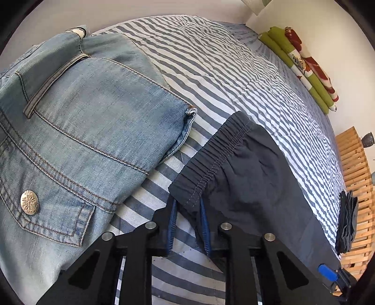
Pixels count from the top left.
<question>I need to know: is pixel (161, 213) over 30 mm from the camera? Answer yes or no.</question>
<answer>yes</answer>
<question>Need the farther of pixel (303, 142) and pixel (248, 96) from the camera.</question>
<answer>pixel (303, 142)</answer>
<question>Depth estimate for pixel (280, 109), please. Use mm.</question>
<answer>about 250 mm</answer>
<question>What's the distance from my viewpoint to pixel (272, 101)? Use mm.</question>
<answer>about 249 mm</answer>
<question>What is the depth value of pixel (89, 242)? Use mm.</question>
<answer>about 73 mm</answer>
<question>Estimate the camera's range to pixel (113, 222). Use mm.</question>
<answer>about 89 mm</answer>
